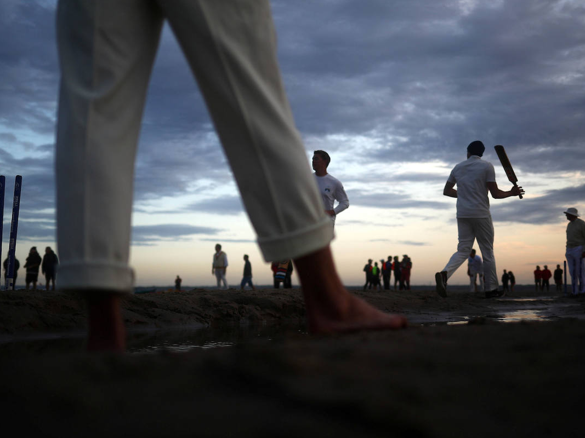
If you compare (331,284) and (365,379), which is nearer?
(365,379)

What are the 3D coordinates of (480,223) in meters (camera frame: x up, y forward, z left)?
(-0.07, 8.18, -2.96)

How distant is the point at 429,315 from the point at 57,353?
5.01 m

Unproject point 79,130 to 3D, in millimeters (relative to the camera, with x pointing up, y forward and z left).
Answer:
(224, 1327, 540)

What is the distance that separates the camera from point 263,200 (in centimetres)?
141

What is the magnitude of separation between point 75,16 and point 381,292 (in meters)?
9.09

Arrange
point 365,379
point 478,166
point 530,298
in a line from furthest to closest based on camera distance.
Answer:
point 530,298
point 478,166
point 365,379

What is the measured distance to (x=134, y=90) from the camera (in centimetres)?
143

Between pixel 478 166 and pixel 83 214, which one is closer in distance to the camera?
pixel 83 214

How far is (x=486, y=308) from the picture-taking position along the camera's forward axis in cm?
665

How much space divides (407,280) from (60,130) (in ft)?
82.2

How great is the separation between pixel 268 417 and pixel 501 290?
942 centimetres

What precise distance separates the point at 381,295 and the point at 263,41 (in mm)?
7404

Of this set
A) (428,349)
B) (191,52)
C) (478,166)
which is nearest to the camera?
(428,349)

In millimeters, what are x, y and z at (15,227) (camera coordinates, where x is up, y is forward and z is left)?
(-166, 10287, 5419)

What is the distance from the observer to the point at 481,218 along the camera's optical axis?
26.7 ft

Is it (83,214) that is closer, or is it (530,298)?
(83,214)

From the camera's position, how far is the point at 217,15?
135 cm

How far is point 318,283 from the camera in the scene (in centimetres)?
148

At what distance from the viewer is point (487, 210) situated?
319 inches

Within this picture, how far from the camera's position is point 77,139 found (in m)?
1.32

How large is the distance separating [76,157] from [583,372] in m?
1.24

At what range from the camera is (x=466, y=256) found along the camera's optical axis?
8.22 meters
